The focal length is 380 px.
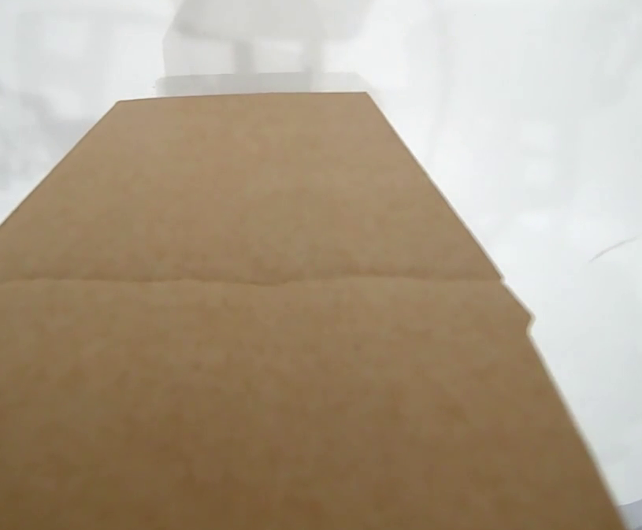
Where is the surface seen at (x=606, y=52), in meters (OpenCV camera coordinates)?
(0.105, -0.076, 0.138)

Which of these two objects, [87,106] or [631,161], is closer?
[87,106]

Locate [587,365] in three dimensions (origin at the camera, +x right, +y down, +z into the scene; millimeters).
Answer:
(172, 65, 281)

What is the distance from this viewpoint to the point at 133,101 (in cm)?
9.9

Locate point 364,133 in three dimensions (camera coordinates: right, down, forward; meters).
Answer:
(0.010, -0.031, 0.090)

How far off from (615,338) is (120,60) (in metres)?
0.32

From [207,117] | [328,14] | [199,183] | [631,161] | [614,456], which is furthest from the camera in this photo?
[614,456]

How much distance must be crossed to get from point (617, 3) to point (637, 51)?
2.2 cm

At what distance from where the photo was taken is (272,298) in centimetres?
4.7

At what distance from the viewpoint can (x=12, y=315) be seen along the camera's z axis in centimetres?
4.0

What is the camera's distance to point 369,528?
0.03 metres

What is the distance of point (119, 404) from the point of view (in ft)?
0.11

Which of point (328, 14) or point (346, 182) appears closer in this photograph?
point (346, 182)

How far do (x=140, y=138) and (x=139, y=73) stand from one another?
2.89 inches

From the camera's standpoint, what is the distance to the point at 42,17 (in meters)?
0.11

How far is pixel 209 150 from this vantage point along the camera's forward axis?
0.254 feet

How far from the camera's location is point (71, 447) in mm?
31

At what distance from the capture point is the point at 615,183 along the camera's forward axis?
0.18m

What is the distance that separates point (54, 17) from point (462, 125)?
0.17 m

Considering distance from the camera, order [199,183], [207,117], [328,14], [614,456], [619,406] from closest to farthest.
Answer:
[199,183]
[207,117]
[328,14]
[619,406]
[614,456]

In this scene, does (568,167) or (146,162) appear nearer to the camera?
(146,162)

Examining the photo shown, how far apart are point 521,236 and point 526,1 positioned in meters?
0.11

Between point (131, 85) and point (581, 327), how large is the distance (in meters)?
0.28
